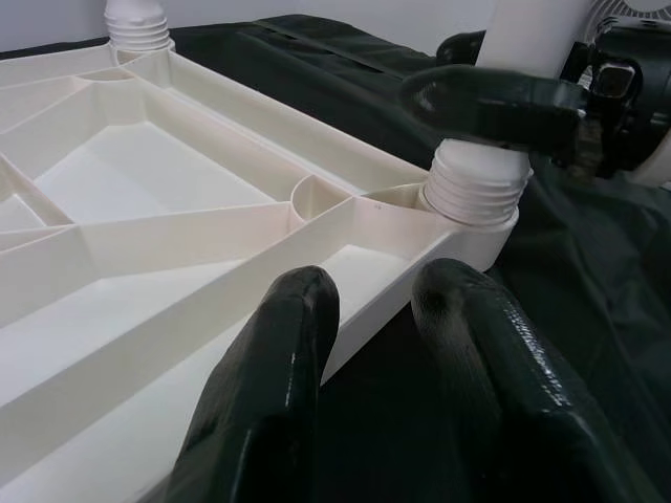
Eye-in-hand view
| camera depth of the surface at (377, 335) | 7.7 inches |
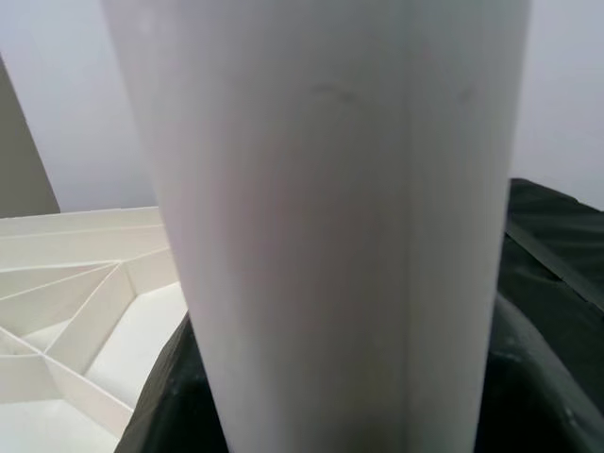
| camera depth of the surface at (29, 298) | 10.5 inches |
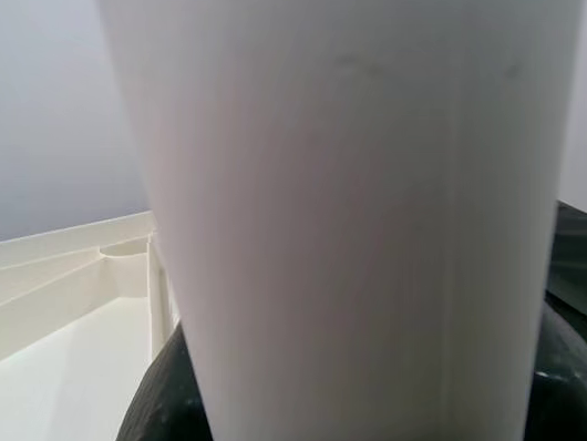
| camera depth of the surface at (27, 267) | 11.8 inches |
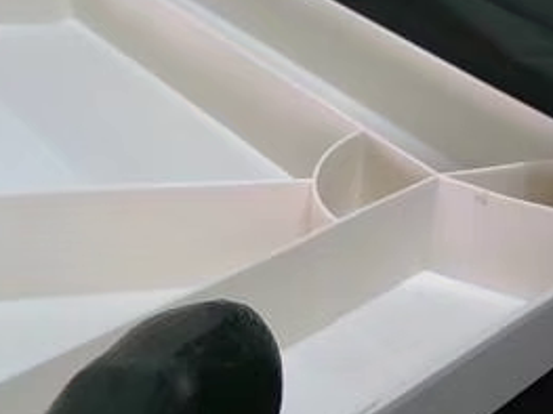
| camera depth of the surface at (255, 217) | 9.0 inches |
